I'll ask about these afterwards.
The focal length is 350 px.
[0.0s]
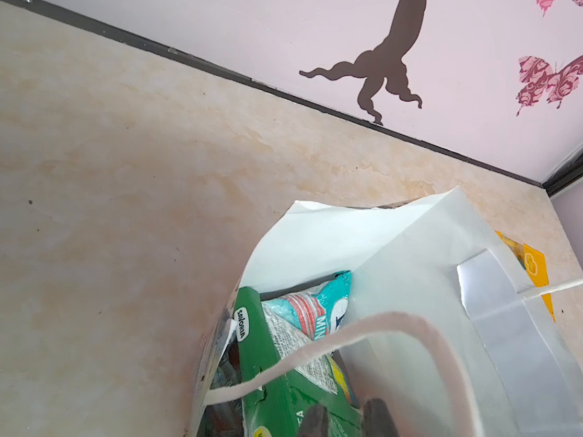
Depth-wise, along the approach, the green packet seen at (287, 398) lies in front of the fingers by 71 mm.
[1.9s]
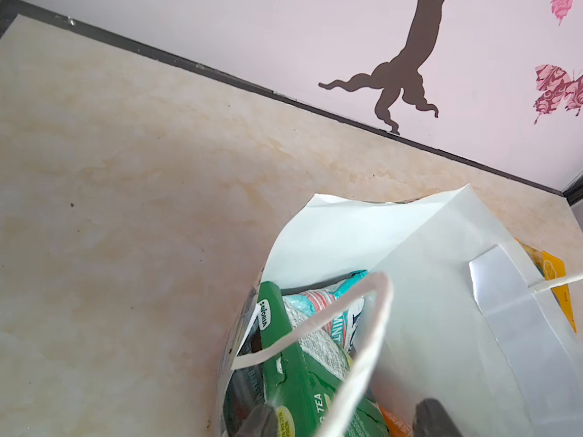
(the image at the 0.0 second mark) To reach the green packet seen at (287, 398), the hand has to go left.
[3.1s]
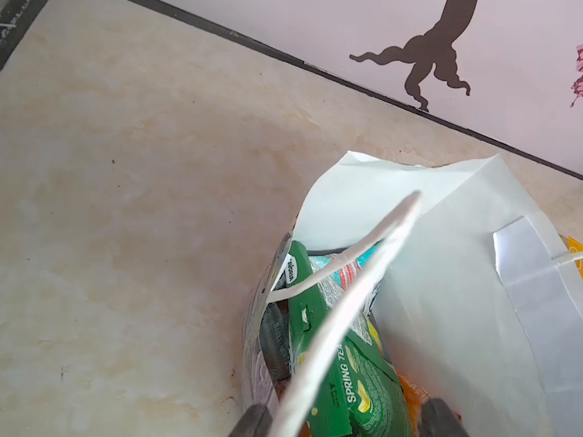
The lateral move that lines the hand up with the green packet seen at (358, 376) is 11 mm right.
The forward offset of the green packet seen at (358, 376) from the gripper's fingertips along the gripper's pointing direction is 94 mm.
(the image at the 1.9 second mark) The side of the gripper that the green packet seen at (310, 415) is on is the left.
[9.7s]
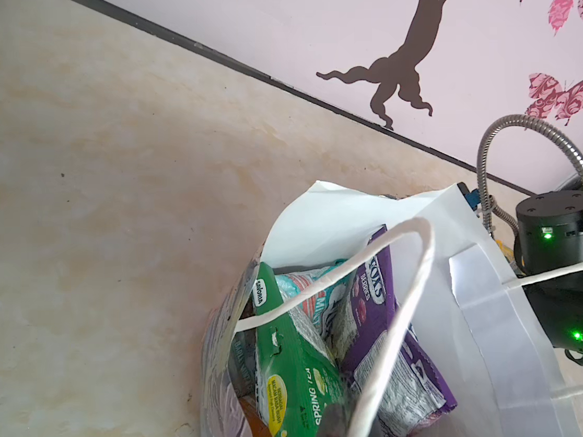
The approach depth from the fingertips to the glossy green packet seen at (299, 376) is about 91 mm.
